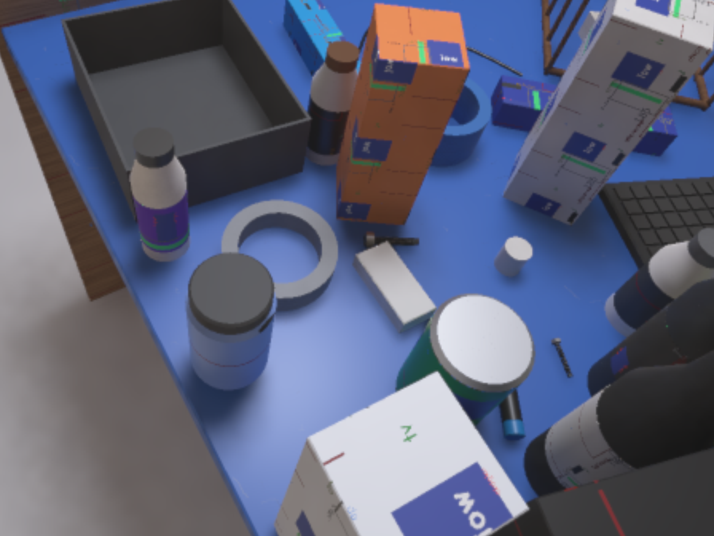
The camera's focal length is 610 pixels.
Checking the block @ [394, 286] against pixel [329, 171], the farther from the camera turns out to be pixel [329, 171].
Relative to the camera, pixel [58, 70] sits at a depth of 63.9cm.
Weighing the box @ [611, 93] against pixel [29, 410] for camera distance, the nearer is the box @ [611, 93].
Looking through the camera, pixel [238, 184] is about 58.5cm away.
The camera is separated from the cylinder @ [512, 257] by 57.8cm.
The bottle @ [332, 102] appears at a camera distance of 56.2cm.
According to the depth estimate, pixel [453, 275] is 59.0cm from the camera.
